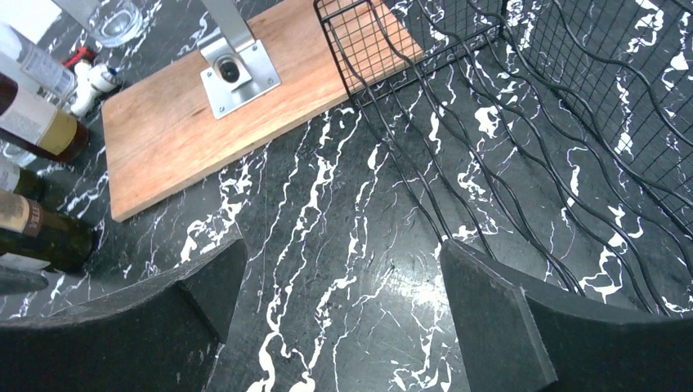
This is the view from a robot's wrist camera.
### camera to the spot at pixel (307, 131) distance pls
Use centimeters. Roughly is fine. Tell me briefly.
Looking through the camera, the spot at pixel (307, 131) is about 44 cm away.

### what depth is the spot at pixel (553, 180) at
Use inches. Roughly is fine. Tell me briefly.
The camera sees the spot at pixel (553, 180) at a depth of 13 in.

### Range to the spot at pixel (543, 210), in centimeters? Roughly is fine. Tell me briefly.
The z-distance from the camera to the spot at pixel (543, 210) is 33 cm.

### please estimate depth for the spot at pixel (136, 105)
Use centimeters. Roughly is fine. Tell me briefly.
From the lens, the spot at pixel (136, 105) is about 52 cm away.

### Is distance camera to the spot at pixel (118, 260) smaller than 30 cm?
no

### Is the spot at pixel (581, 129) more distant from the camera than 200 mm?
yes

